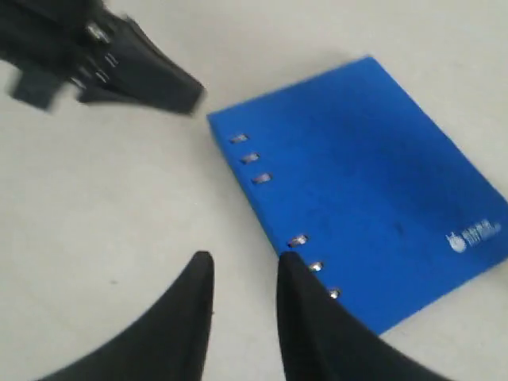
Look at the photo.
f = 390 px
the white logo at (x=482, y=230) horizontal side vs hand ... right
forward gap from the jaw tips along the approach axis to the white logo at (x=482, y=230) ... 0.111 metres
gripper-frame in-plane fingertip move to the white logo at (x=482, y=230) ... right 0.142 metres and down 0.045 metres
